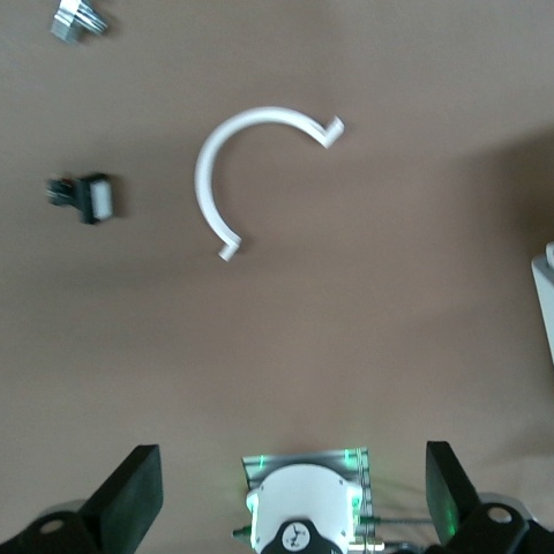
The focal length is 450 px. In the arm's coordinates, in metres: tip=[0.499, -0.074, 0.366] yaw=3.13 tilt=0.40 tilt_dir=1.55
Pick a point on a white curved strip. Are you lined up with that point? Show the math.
White curved strip: at (255, 115)
Spot straight below the gripper: (314, 179)
Error right in the image ≈ -0.059 m
Error up in the image ≈ 0.068 m
Image right, in the arm's axes = (cos(yaw), sin(yaw)) = (cos(3.13), sin(3.13)) = (-1.000, 0.012)
Image up, in the arm's axes = (-sin(yaw), cos(yaw)) = (-0.012, -1.000)
Move = error right · image right + error up · image up = -0.059 · (-1.000, 0.012) + 0.068 · (-0.012, -1.000) = (0.058, -0.069) m
Target = tip + move = (0.499, -0.074) + (0.058, -0.069) = (0.557, -0.143) m
Distance to move = √(0.058² + (-0.069)²) = 0.090 m
Lined up (within 0.02 m)? 0.090 ≥ 0.02, so no
